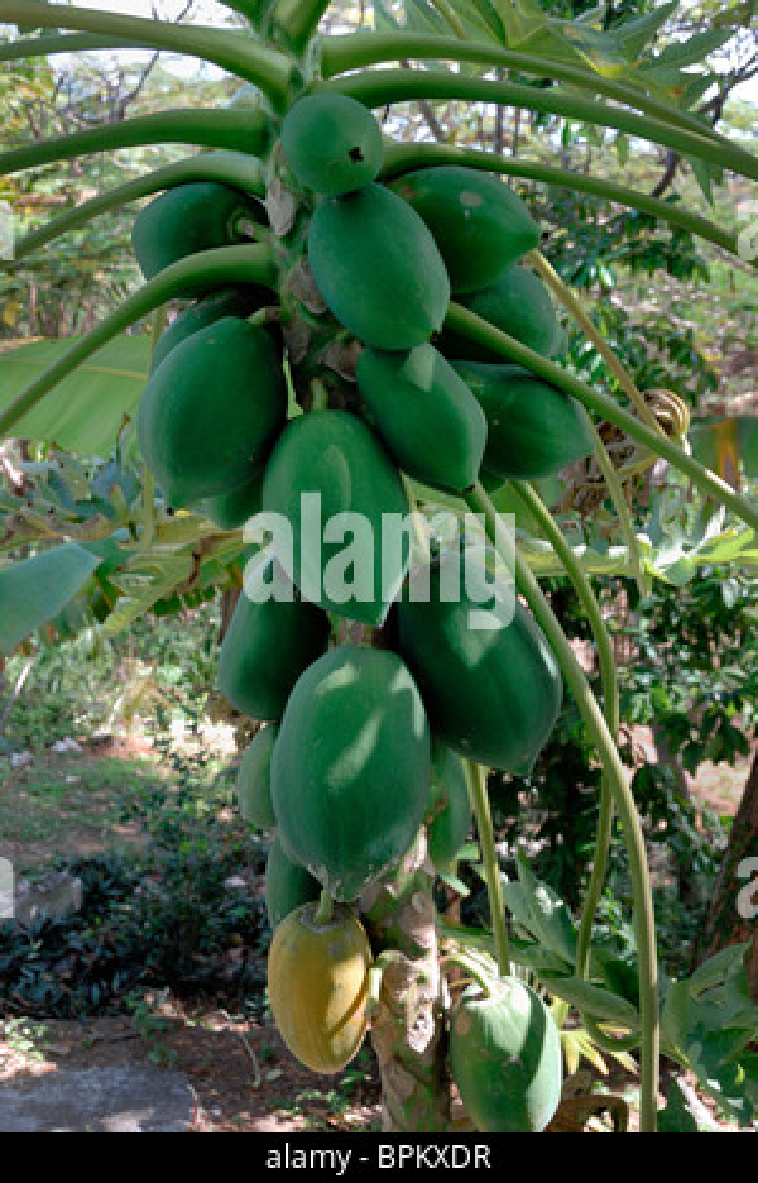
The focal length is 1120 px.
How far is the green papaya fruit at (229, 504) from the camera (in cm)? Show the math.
Edges: (198, 513), (262, 482)
Physical span ≈ 5.6 cm
Span in the image = √((262 - 198)² + (513 - 482)²) = 71 px
Distance = focal length · physical span / span in the image = 1120 · 5.6 / 71 = 88.3 cm
